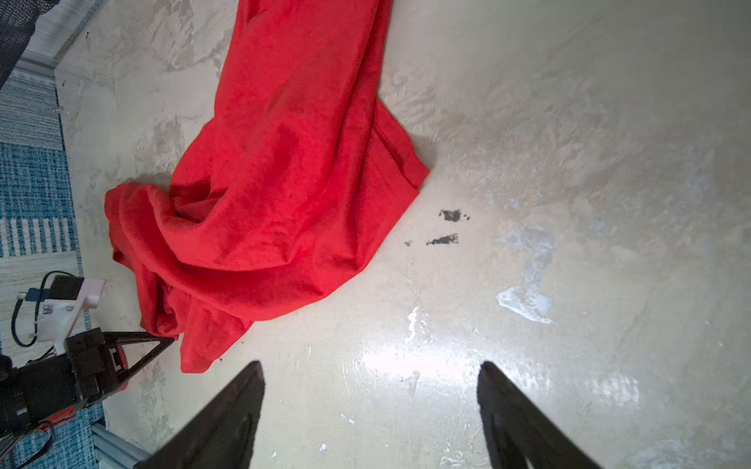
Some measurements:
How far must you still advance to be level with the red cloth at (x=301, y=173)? 16.3cm.
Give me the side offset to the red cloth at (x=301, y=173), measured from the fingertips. Left: 5.7cm.
